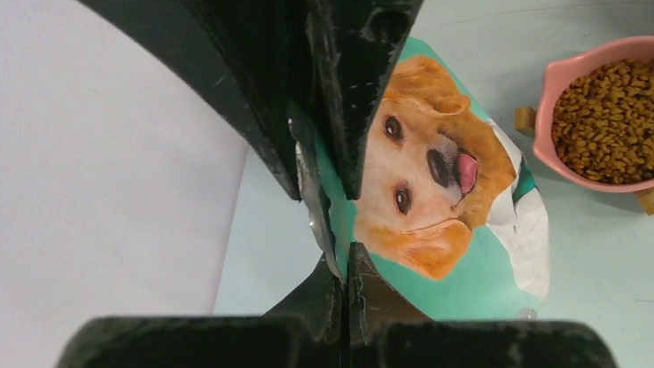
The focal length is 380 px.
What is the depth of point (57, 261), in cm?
55.9
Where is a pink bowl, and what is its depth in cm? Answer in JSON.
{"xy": [638, 47], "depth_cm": 31.1}
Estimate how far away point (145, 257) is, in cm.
65.6
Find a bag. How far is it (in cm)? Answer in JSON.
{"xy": [434, 147], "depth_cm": 20.0}
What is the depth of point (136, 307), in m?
0.67
